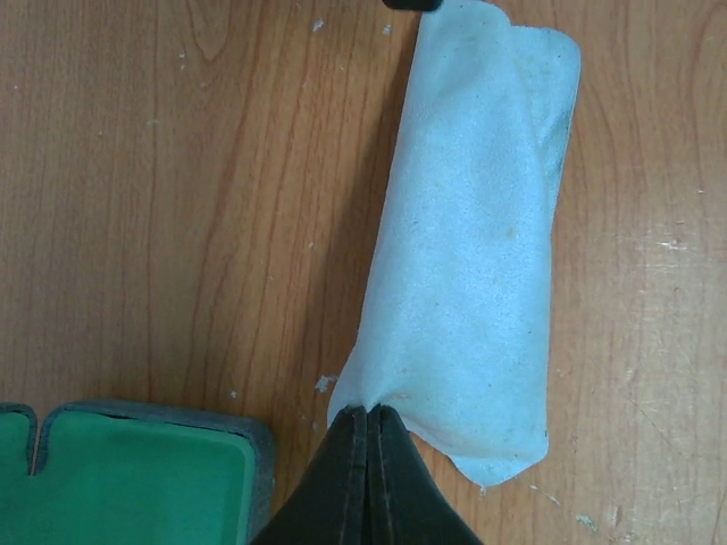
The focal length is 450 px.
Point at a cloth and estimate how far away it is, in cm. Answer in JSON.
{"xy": [450, 351], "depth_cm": 10.6}
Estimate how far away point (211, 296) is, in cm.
14.2
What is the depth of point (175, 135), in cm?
14.9
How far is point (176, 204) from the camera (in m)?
0.146
